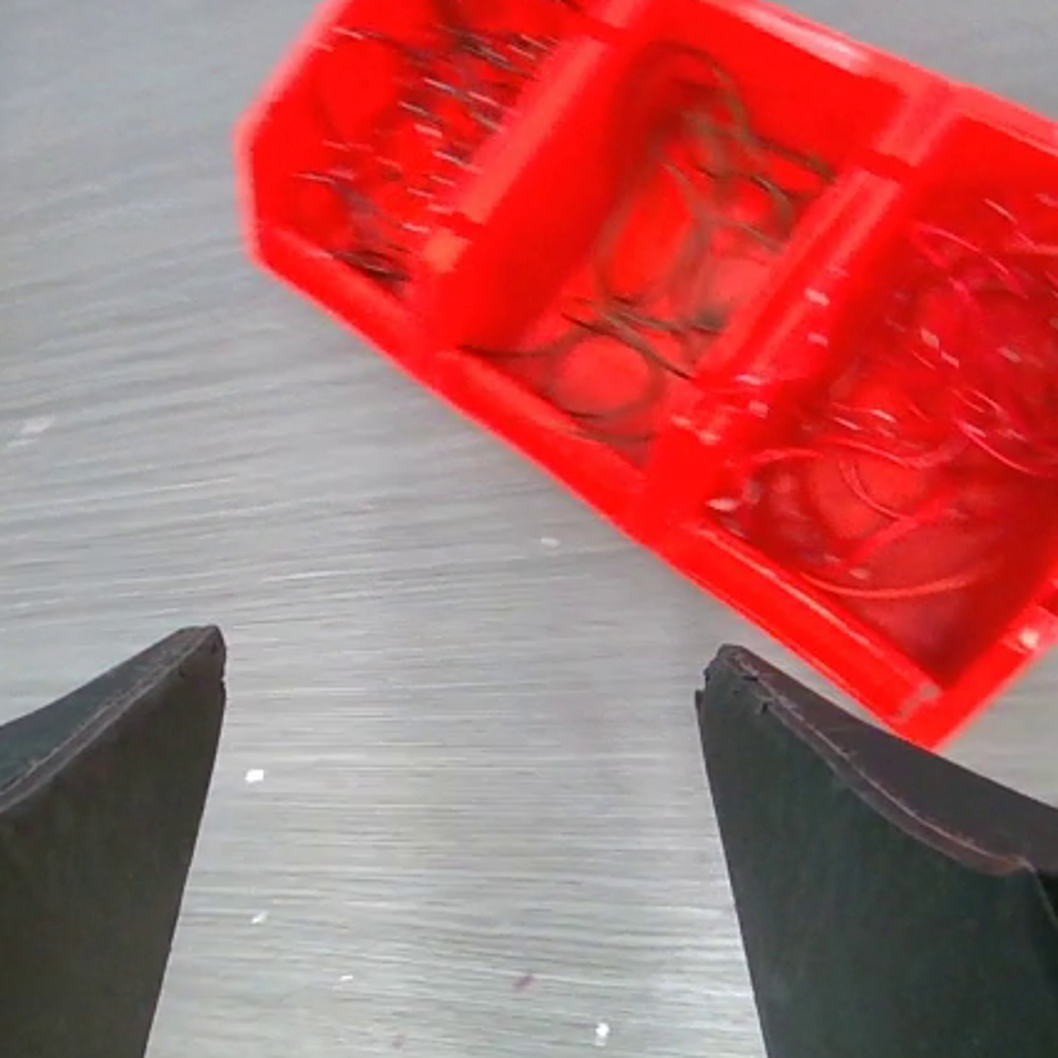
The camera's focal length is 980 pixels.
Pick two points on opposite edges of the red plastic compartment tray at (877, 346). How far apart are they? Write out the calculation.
True span: about 17.8 cm
Edges: (574, 487), (890, 57)
Span in the image = sqrt((890 - 574)^2 + (487 - 57)^2) = 534 px
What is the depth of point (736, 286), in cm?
39.8
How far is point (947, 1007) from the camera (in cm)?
7.1
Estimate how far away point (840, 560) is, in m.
0.363
